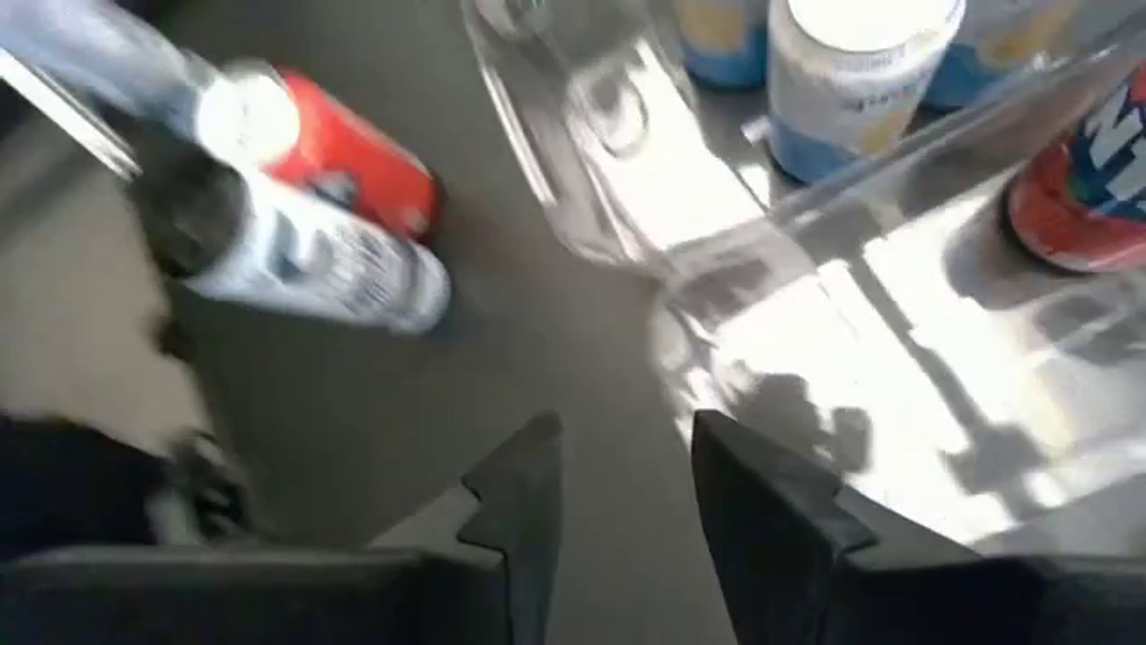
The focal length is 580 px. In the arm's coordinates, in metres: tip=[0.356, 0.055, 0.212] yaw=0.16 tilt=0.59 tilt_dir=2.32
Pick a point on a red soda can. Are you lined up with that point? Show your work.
Red soda can: at (276, 126)
Spot straight below the gripper: (738, 408)
Offset right in the image: about -0.197 m
Offset up in the image: about 0.134 m
Image right, in the arm's axes = (cos(yaw), sin(yaw)) = (cos(0.16), sin(0.16)) = (0.987, 0.159)
Image up, in the arm's axes = (-sin(yaw), cos(yaw)) = (-0.159, 0.987)
Move = offset right * image right + offset up * image up = -0.197 * (0.987, 0.159) + 0.134 * (-0.159, 0.987) = (-0.216, 0.101) m
Goal = tip + move = (0.356, 0.055) + (-0.216, 0.101) = (0.140, 0.156) m
Length of the move = sqrt((-0.216)^2 + 0.101^2) = 0.238 m
Lined up (within 0.02 m)? 0.238 >= 0.02, so no
